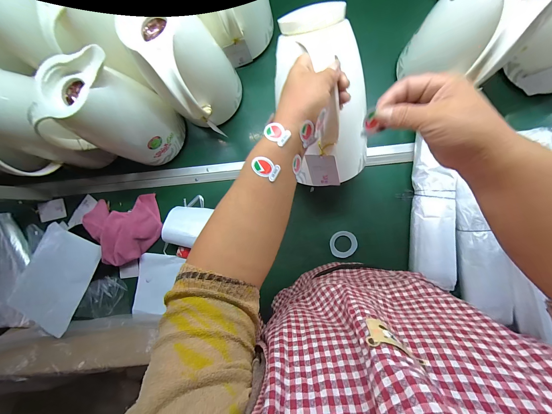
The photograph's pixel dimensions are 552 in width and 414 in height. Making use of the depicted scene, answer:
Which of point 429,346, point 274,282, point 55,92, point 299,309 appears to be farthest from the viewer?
point 274,282

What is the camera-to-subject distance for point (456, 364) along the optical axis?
0.605 feet

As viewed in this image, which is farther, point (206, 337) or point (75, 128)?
point (75, 128)

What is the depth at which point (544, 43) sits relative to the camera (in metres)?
0.443

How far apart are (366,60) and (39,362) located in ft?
3.312

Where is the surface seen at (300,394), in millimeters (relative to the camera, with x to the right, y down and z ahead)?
(19, 147, 183)

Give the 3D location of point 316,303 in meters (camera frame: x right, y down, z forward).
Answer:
(0.055, 0.132, 0.318)

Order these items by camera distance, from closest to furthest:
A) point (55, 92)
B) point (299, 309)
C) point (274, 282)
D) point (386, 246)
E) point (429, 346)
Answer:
point (429, 346), point (299, 309), point (55, 92), point (386, 246), point (274, 282)

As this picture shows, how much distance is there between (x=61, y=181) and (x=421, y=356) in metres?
0.825

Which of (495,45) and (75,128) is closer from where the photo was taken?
(495,45)

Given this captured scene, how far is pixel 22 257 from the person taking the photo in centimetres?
60.0

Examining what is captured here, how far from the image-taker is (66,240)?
0.598 metres

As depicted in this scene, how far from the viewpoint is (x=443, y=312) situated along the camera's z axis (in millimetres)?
250

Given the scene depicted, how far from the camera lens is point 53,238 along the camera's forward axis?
0.586 m

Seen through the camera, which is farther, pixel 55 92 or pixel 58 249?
pixel 58 249

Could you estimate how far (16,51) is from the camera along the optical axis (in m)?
0.468

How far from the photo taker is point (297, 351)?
22.3 centimetres

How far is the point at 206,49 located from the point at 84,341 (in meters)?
0.684

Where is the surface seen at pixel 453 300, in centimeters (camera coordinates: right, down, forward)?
(20.3, 10.7, 26.7)

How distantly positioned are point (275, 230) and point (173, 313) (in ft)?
0.439

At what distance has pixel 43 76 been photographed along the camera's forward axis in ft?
1.215

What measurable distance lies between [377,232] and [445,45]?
0.349 metres

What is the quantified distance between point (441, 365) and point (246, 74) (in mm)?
624
